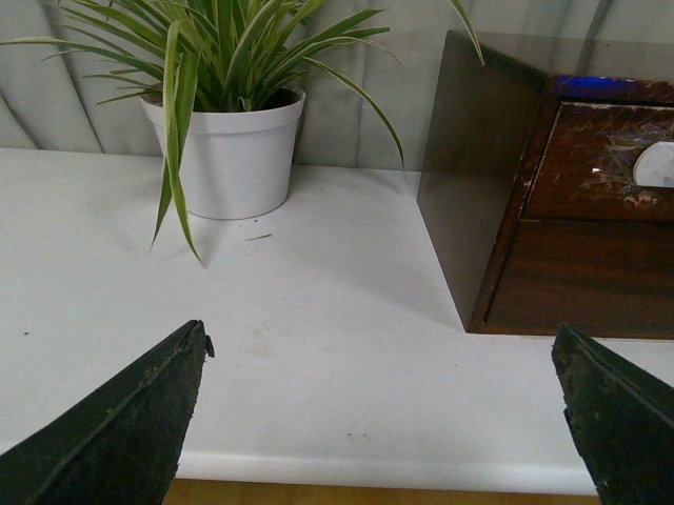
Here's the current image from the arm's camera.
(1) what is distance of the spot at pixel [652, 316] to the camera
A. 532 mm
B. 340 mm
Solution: B.
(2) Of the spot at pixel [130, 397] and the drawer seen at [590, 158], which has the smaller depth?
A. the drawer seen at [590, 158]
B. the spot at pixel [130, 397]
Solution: B.
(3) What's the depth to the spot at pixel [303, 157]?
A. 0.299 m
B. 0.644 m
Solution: B.
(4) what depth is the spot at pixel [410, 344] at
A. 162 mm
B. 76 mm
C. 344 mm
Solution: C.
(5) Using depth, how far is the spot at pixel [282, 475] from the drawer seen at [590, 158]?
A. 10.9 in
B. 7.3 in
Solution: A.
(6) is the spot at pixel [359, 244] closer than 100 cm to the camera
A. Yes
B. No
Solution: A.
